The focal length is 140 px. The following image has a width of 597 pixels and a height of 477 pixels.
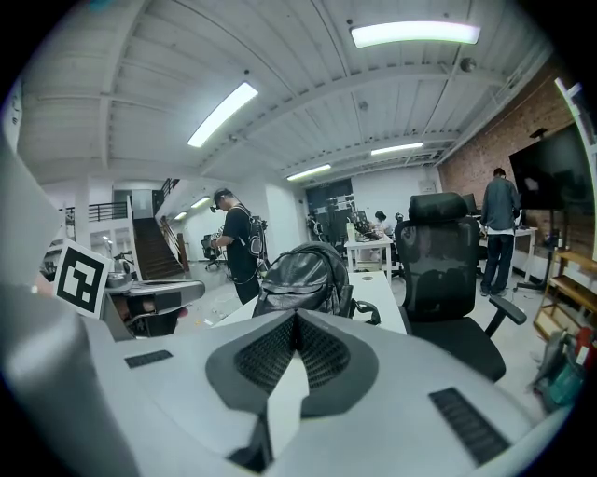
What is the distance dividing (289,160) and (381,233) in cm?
291.1

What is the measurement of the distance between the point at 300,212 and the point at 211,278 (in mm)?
3479

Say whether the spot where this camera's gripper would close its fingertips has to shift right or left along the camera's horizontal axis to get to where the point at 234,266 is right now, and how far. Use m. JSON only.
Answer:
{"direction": "left", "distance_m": 0.538}

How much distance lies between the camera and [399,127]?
6.691ft

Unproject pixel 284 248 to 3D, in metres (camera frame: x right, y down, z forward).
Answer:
(-0.374, 0.183, 3.967)

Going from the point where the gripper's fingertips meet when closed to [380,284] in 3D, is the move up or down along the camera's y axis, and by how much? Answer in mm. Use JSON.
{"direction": "down", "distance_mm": 141}

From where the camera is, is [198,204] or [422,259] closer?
[422,259]

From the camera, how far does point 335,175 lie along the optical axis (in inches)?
171.64

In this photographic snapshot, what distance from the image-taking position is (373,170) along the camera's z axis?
3.820 metres

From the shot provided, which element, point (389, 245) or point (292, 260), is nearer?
point (292, 260)

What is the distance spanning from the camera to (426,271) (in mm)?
591

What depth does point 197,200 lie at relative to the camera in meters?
4.218

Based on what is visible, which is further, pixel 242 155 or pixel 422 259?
pixel 242 155

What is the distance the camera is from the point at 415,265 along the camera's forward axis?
0.631 m

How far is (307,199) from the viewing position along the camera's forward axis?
521.2cm

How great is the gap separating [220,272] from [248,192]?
242.7cm

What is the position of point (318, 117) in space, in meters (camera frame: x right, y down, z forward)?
(0.357, -2.086, 1.911)

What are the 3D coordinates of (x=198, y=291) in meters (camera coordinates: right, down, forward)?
(-0.140, 0.070, 0.170)

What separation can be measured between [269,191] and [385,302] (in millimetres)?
3620

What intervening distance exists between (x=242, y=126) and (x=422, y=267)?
280.1 cm

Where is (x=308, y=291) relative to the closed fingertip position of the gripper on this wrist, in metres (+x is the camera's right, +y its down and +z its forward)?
(0.033, 0.065, 0.220)

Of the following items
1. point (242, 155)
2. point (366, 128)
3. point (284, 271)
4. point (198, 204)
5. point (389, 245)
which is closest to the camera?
point (284, 271)

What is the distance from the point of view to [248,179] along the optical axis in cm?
358.3

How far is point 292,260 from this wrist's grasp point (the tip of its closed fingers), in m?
0.289

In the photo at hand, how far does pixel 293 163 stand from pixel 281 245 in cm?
230.0

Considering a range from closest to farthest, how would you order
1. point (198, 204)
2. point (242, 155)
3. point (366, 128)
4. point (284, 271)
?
1. point (284, 271)
2. point (366, 128)
3. point (242, 155)
4. point (198, 204)

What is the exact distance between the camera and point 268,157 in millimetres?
3052
